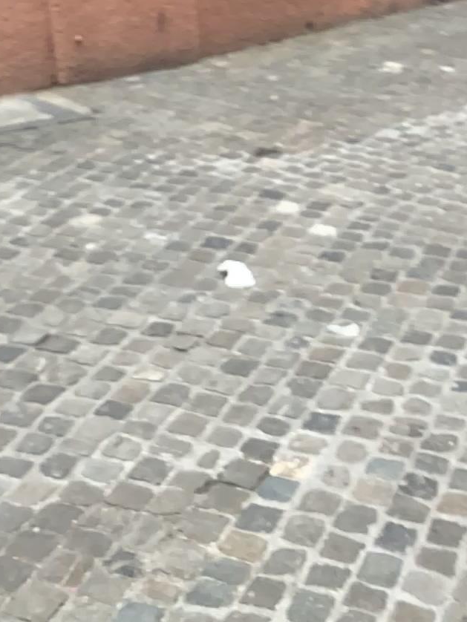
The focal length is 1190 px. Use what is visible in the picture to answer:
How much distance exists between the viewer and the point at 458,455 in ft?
9.67

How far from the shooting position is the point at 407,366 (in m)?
3.36

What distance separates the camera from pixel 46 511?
8.94 feet

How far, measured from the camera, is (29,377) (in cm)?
326

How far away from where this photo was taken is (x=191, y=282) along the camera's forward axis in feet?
12.6

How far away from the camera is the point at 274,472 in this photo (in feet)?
9.46

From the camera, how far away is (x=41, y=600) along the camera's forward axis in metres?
2.46
